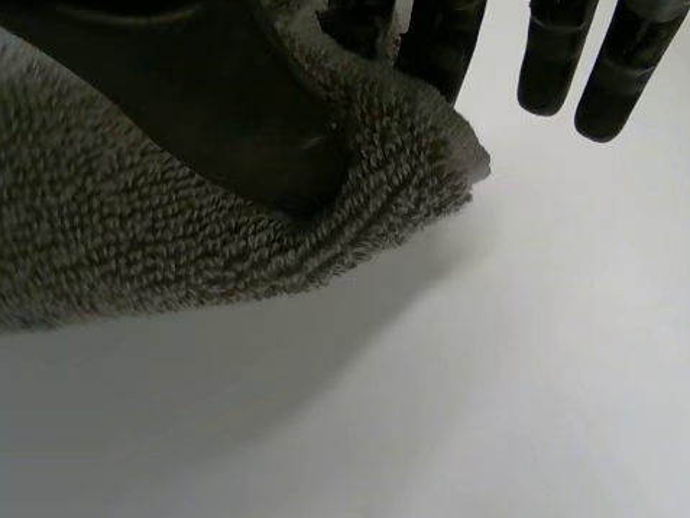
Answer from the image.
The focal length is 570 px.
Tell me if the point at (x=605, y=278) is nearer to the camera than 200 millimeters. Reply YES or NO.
NO
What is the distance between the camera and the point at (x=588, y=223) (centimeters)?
The point at (x=588, y=223) sits about 30.3 centimeters away.
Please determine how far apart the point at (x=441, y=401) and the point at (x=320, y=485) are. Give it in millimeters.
Best guess: 58 millimeters.
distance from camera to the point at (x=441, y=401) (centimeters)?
The camera is 21.2 centimeters from the point at (x=441, y=401).
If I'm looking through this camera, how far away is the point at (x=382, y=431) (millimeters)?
Roughly 196 millimeters.
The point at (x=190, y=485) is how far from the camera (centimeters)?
Its depth is about 16.3 centimeters.
